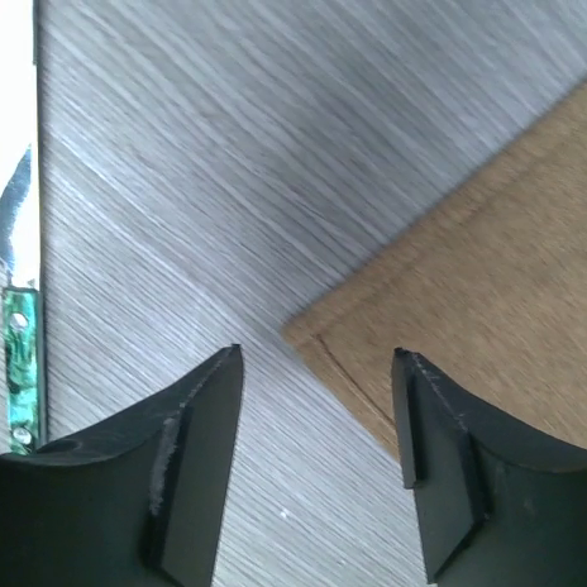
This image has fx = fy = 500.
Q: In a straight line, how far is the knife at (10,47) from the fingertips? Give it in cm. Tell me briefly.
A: approx 14.1 cm
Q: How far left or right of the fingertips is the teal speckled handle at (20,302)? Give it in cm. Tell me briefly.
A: About 10.7 cm to the left, I think.
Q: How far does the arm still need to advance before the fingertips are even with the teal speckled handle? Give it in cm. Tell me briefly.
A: Close to 3.0 cm.
